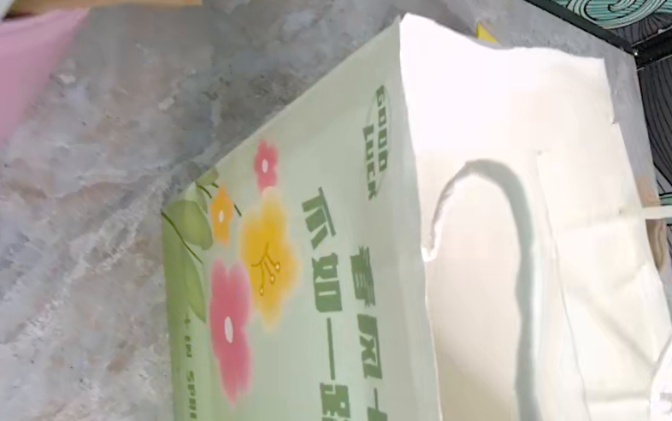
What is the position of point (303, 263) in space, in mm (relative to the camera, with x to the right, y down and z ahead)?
(-10, 18, 240)

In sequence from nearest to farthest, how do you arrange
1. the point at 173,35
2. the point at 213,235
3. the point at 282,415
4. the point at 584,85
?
the point at 584,85
the point at 282,415
the point at 213,235
the point at 173,35

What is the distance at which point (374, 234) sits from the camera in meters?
0.197

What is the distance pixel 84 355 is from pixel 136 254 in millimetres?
56

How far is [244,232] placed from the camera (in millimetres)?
289

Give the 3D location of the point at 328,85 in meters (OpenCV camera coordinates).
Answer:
(-0.001, -0.044, 0.221)

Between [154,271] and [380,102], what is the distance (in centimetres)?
24.5

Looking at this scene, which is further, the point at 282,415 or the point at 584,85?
the point at 282,415

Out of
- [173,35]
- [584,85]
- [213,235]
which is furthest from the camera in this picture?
[173,35]

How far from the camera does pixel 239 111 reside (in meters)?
0.446

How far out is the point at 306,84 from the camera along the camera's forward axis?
18.89 inches

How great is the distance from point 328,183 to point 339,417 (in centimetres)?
7.8

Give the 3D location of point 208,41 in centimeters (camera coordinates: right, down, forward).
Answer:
(-8.6, -11.5, 44.4)

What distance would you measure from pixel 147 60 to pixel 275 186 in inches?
8.00

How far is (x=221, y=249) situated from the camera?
316 mm

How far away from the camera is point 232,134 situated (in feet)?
1.444

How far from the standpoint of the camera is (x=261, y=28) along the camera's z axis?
0.467 m

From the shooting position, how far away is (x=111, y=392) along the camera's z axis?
1.226 feet

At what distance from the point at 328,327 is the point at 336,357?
0.035ft

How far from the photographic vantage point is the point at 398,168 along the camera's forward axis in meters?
0.184

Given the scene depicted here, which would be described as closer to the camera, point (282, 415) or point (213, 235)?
point (282, 415)

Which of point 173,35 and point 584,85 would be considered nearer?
point 584,85

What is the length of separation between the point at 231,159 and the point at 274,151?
47mm
